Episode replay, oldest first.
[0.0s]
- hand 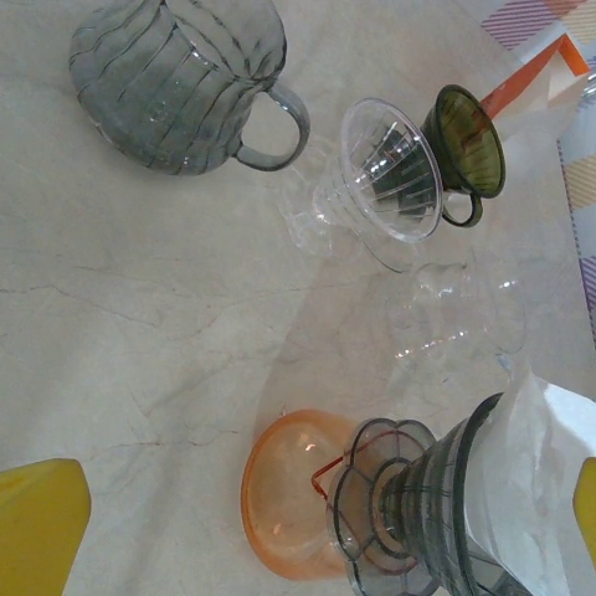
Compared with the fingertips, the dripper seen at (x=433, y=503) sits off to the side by 4 centimetres to the right.
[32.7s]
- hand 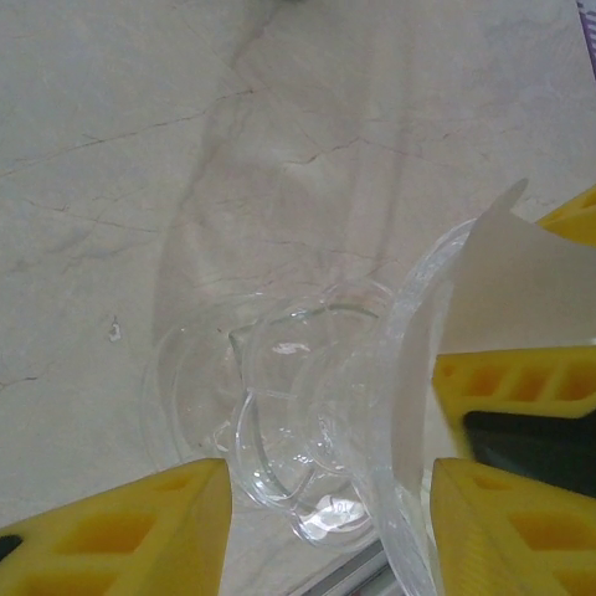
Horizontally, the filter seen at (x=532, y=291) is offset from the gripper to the right.
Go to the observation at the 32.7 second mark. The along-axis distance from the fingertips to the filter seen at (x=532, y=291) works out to 6 centimetres.
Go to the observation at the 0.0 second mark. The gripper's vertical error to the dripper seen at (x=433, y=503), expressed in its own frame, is 9 centimetres down.
